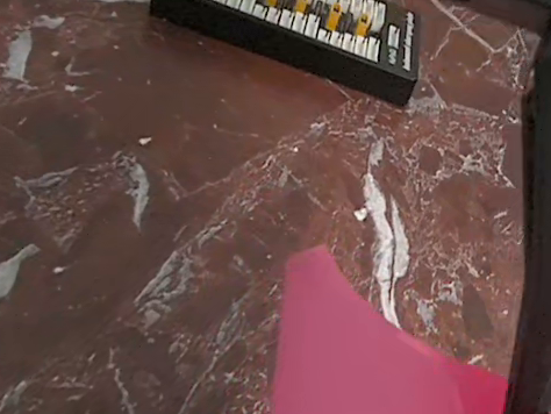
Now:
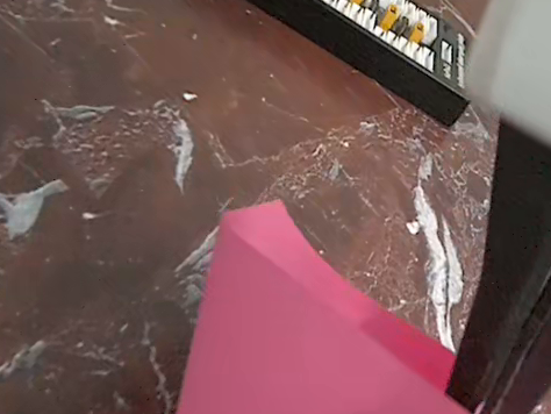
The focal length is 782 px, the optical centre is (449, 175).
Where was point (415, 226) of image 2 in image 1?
[363, 212]
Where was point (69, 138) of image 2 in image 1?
[38, 206]
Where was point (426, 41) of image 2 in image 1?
[372, 30]
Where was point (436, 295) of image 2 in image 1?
[381, 273]
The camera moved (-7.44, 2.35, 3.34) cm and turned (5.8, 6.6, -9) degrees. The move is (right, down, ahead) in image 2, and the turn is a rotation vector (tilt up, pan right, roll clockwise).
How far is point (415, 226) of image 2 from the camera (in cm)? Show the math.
Match in image 1: (363, 212)
Lens distortion: small
Corrected for the turn = (363, 212) rotated by (-5.8, -6.6, 9) degrees = (258, 272)
Disparity in x = 258 - 415 = -157 px
Pixels from centre = 258 - 449 = -191 px
Depth = (focal length * move right - pixels from centre * move ahead) / disparity = (782 * (-7.44) - (-191) * 3.34) / (-157) = (-5818.08 - (-637.94)) / (-157) = -5180.14 / (-157) = 33.0 cm
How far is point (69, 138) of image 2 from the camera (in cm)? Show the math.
Match in image 1: (38, 206)
Lens distortion: small
Corrected for the turn = (38, 206) rotated by (-5.8, -6.6, 9) degrees = (-93, 213)
Disparity in x = -93 - 69 = -162 px
Pixels from centre = -93 - 449 = -542 px
Depth = (focal length * move right - pixels from centre * move ahead) / disparity = (782 * (-7.44) - (-542) * 3.34) / (-162) = (-5818.08 - (-1810.28)) / (-162) = -4007.8 / (-162) = 24.7 cm
